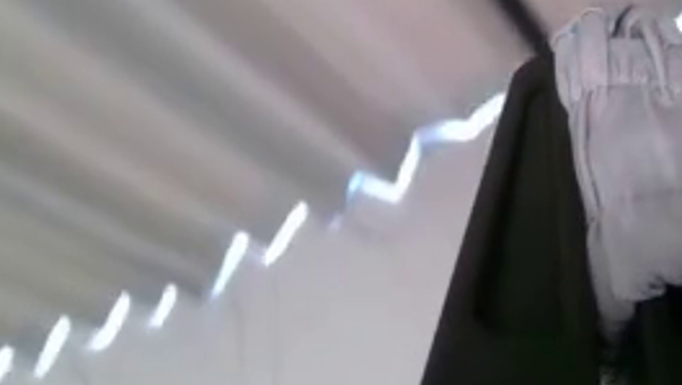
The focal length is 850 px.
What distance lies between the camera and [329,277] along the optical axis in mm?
1839

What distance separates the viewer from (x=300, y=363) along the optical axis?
5.845 feet

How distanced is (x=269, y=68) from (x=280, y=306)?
550mm

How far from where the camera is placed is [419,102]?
1.722 m

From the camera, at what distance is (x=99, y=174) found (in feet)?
5.830

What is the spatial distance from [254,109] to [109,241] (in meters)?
0.497

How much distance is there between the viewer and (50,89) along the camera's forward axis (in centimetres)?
158.5

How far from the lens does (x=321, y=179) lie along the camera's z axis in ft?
6.099

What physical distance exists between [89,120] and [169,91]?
0.525 ft

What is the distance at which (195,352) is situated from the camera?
198.5cm

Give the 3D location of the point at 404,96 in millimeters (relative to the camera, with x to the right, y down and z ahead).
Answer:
(132, -193, 1707)

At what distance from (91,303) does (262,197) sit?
1.798 ft

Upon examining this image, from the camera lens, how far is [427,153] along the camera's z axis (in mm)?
1820

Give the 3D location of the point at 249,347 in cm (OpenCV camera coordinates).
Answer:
(-18.0, 32.3, 189.2)

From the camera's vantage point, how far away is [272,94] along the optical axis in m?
1.651

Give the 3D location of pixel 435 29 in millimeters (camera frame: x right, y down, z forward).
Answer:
(180, -307, 1571)
